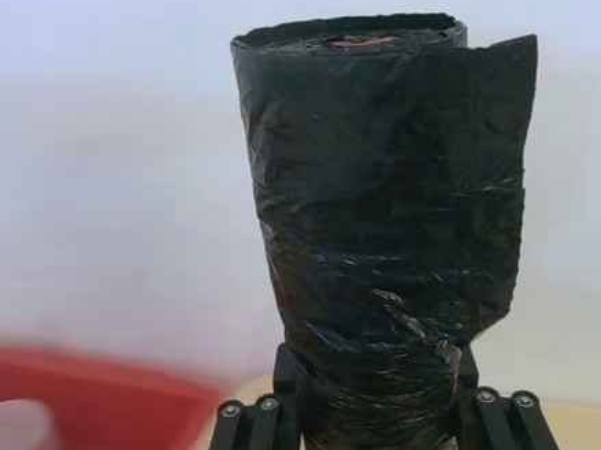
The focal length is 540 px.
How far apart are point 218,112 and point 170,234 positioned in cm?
8.6

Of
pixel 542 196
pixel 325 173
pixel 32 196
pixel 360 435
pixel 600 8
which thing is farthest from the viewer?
pixel 32 196

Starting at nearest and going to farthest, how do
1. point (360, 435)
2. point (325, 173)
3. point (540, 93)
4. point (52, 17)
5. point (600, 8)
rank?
1. point (325, 173)
2. point (360, 435)
3. point (600, 8)
4. point (540, 93)
5. point (52, 17)

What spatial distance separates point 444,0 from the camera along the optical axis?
23.3 cm

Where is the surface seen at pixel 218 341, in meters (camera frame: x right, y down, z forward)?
(-0.053, 0.077, 0.359)

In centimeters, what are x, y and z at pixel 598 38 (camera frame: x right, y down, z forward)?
(12.7, -8.0, 22.0)

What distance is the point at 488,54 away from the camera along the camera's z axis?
8.0 centimetres

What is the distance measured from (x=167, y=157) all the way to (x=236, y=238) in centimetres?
5.9

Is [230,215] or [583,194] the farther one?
[230,215]

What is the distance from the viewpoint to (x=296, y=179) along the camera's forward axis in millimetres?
95

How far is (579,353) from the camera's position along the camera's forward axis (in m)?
0.290

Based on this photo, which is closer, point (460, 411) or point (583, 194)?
point (460, 411)

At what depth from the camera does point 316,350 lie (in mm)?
122

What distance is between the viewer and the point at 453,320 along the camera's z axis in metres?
0.110

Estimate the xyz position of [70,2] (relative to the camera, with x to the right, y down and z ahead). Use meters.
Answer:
(-0.114, -0.111, 0.283)

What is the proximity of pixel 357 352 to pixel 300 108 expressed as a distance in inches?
2.21

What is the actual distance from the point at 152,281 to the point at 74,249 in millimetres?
54

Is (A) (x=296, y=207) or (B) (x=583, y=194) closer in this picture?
(A) (x=296, y=207)

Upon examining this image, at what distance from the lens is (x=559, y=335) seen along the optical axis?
28.9 centimetres

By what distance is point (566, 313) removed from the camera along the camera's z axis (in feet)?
0.925

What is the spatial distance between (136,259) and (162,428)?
4.35 inches

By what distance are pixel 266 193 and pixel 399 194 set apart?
2.6cm

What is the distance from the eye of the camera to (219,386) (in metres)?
0.375
